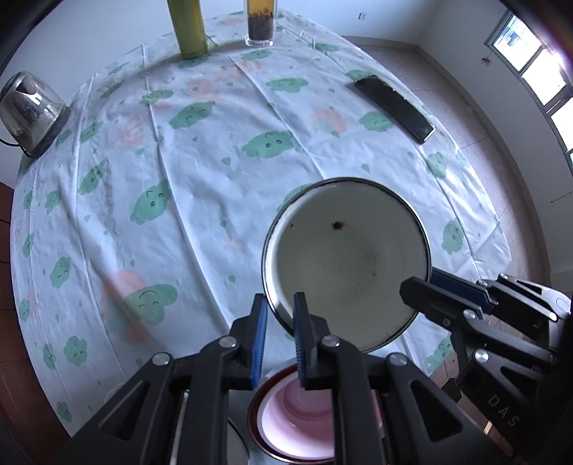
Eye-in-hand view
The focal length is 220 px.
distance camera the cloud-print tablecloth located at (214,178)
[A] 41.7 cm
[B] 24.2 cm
[B]

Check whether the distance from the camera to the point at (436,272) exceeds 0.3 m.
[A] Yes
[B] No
[B]

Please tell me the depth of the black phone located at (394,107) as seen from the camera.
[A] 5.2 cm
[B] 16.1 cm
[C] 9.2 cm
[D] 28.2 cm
[D]

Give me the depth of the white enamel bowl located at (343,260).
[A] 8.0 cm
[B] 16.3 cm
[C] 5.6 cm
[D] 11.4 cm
[B]

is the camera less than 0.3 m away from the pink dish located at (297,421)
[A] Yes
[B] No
[A]

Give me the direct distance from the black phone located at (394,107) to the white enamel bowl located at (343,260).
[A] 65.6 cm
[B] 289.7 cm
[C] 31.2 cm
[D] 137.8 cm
[C]

